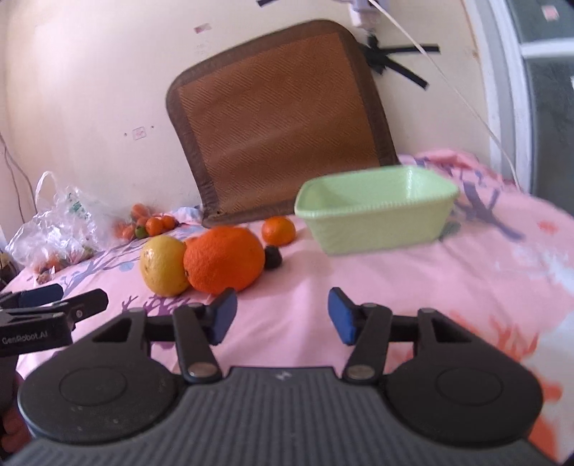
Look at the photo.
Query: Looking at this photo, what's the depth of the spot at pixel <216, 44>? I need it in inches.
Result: 16.1 in
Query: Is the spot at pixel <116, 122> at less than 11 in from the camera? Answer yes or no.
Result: no
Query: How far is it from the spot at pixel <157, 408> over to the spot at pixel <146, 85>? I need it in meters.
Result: 0.590 m
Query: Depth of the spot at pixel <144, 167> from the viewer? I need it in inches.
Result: 20.7 in
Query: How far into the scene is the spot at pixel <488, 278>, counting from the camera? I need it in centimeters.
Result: 16.7 cm
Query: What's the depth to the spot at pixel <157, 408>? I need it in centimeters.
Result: 4.1 cm
